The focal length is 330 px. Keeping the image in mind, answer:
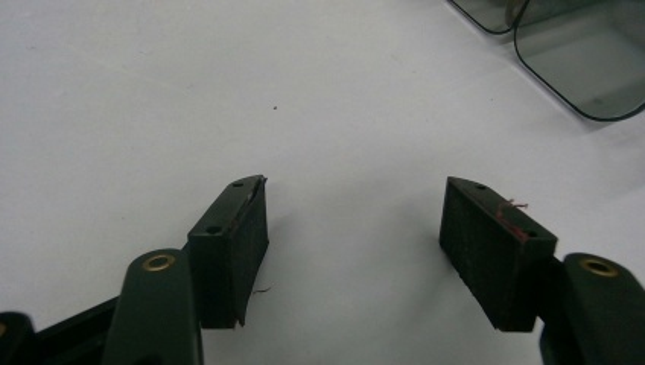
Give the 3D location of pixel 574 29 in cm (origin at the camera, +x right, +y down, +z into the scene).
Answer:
(12.4, -7.6, 16.2)

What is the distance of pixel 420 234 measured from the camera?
10.9cm

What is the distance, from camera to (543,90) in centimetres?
14.3

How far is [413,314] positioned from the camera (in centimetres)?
9.6

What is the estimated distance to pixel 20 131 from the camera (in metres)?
0.129

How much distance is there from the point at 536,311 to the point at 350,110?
0.096 meters

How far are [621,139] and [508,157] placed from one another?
49 mm

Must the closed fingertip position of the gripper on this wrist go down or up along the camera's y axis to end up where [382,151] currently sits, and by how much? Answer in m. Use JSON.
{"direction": "up", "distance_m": 0.020}

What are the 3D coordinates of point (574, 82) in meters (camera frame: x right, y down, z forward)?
(0.111, -0.044, 0.144)

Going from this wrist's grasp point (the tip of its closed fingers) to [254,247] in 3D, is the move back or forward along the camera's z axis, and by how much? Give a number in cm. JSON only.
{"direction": "back", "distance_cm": 3.0}

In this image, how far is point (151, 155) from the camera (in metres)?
0.124

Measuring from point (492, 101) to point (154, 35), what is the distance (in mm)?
160

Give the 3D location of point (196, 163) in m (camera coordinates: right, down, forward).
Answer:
(-0.047, -0.007, 0.122)

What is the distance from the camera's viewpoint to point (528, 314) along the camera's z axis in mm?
64

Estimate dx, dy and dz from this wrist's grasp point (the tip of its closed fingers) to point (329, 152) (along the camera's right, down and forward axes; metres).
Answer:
(-0.007, -0.019, 0.012)

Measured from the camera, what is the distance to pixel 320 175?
12.0 cm

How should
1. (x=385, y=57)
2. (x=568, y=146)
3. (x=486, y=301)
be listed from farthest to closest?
(x=385, y=57) > (x=568, y=146) > (x=486, y=301)

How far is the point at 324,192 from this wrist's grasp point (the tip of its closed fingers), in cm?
1.0

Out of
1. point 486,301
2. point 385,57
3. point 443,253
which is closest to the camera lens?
point 486,301

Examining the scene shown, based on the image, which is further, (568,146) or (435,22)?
(435,22)

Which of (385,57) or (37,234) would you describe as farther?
(385,57)

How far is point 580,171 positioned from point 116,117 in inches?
7.15

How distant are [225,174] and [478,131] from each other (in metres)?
0.099

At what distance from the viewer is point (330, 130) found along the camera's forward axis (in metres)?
0.131

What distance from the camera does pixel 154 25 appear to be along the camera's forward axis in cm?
16.4

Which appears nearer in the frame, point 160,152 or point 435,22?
point 160,152

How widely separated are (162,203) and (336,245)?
62 mm
